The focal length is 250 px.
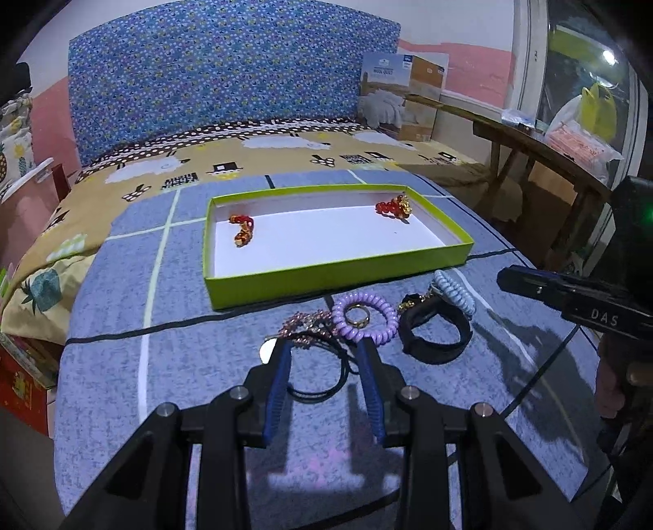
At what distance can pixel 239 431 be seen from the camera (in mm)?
63

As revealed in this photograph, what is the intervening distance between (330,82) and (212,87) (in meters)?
0.678

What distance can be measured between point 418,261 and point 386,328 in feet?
0.282

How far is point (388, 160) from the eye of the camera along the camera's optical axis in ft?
2.646

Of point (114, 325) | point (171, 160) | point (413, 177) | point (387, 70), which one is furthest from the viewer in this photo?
point (387, 70)

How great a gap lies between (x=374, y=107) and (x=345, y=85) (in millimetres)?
244

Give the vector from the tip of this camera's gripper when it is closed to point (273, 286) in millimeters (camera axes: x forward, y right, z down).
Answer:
(62, -38, -29)

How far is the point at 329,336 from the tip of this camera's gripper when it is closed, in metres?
0.046

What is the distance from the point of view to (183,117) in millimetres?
940

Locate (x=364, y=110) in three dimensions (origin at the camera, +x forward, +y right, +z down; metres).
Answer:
(1.269, 0.253, -1.040)

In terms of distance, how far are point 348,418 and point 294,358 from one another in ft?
0.183

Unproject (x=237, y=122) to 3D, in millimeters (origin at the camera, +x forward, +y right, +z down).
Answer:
(1106, -463, -855)

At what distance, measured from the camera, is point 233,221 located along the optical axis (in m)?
0.284

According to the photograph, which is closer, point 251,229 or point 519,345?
point 519,345

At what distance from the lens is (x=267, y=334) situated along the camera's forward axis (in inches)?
7.07

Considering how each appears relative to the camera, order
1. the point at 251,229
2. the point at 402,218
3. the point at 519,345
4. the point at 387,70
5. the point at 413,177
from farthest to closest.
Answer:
the point at 387,70 → the point at 413,177 → the point at 402,218 → the point at 251,229 → the point at 519,345

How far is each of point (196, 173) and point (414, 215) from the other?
0.583 metres

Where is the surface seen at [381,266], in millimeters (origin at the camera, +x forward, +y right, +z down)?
(216, 51, -12)

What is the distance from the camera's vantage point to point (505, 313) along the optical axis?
21.5 cm

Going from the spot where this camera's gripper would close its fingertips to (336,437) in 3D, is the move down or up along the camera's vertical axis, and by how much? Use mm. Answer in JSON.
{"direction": "down", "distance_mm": 59}

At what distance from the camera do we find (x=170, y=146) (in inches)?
32.92

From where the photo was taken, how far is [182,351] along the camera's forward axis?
159 millimetres

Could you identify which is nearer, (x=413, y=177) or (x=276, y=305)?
(x=276, y=305)

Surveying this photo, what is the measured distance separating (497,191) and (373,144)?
0.571 meters

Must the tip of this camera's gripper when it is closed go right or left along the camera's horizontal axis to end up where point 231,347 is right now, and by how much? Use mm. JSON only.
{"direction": "left", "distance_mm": 66}

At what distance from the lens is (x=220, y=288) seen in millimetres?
177

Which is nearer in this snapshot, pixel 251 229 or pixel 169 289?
pixel 169 289
